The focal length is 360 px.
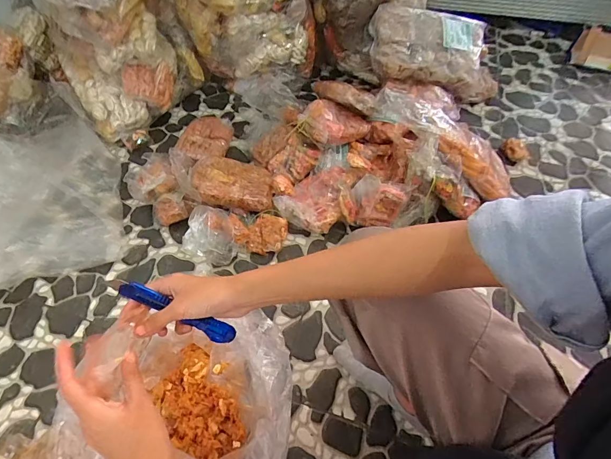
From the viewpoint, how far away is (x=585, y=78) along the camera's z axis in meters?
1.125

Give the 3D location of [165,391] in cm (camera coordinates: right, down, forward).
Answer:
(-23.8, 27.2, 59.0)

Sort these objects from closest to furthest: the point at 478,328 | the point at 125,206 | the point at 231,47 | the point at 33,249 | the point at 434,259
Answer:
the point at 434,259 → the point at 478,328 → the point at 33,249 → the point at 125,206 → the point at 231,47

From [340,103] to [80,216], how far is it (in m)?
0.690

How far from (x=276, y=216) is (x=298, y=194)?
2.91 inches

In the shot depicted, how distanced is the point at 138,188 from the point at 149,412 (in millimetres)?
594

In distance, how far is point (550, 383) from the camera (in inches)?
15.31

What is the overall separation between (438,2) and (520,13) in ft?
0.867

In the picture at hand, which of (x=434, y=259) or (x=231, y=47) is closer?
(x=434, y=259)

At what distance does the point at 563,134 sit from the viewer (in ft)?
3.326

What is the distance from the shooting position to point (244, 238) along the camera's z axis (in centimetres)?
80.7

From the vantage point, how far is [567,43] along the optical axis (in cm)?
120.2

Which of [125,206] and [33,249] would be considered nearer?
[33,249]

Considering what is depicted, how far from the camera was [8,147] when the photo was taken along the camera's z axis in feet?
2.823

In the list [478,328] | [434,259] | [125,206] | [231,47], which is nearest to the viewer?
[434,259]

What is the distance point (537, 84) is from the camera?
1135 mm

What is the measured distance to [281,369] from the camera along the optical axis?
0.524m

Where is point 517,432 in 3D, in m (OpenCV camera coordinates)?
(0.209, 0.203, 0.390)

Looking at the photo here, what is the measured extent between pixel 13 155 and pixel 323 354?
2.971 ft

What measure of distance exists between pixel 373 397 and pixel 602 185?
0.737 meters

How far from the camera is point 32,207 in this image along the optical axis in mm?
792

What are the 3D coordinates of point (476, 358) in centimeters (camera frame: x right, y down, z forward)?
(16.5, 12.6, 37.8)

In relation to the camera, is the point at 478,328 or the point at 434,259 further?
the point at 478,328
